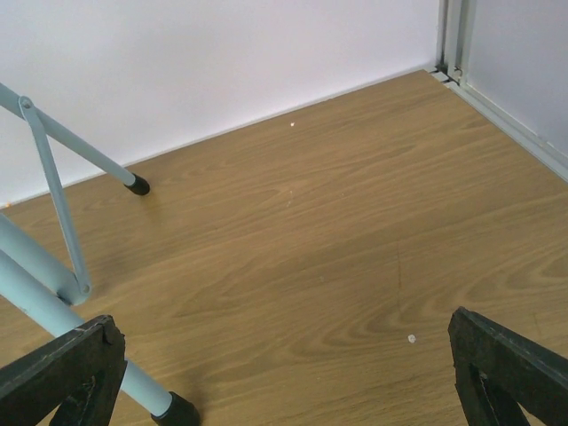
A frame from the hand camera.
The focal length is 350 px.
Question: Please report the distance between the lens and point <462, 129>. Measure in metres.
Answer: Estimated at 0.335 metres.

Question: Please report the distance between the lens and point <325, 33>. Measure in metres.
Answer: Estimated at 0.406 metres.

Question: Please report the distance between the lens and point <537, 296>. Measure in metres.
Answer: Estimated at 0.213 metres.

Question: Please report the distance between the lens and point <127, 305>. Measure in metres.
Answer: Estimated at 0.287 metres.

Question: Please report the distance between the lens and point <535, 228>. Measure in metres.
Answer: Estimated at 0.245 metres.

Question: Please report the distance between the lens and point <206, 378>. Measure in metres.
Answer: Estimated at 0.229 metres.

